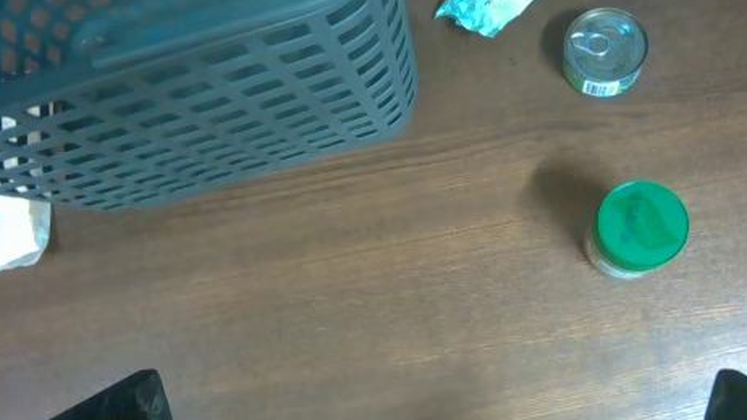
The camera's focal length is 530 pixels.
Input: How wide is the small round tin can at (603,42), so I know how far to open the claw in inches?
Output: 2.8
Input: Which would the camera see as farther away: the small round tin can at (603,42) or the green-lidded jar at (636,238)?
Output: small round tin can
